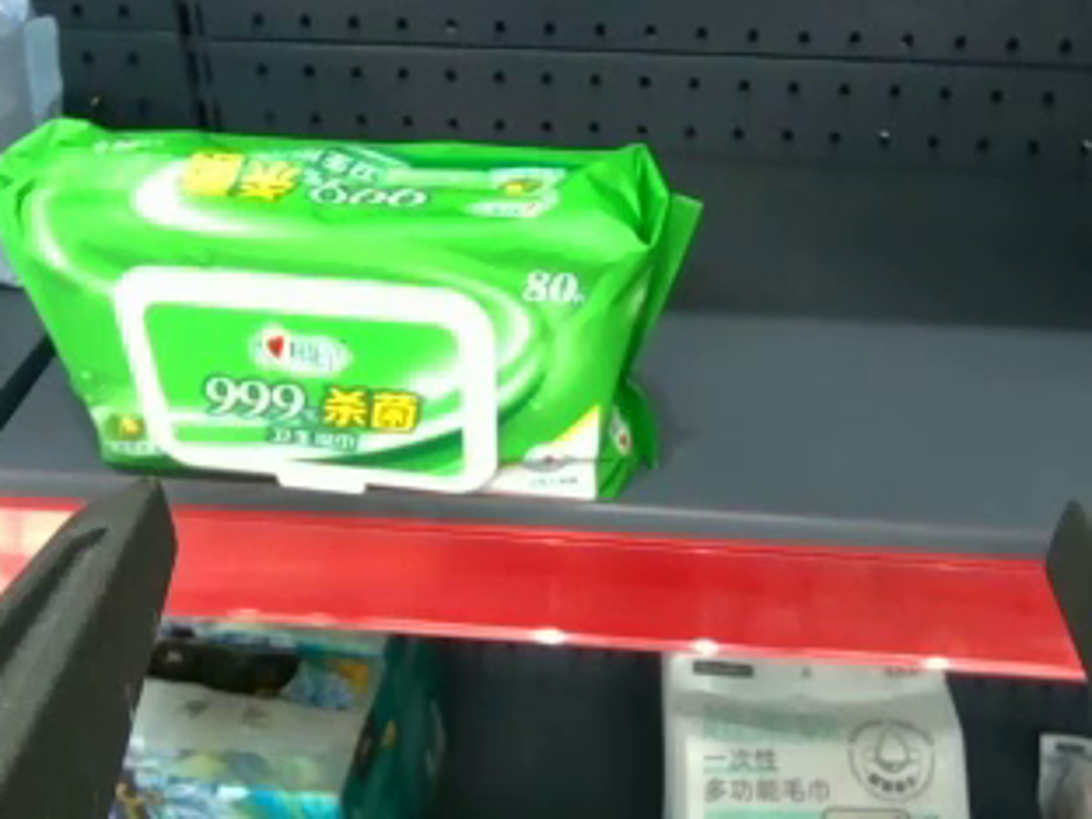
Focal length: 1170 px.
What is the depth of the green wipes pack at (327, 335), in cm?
35.6
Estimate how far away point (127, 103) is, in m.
0.597
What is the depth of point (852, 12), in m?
0.537
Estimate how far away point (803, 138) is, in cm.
57.3
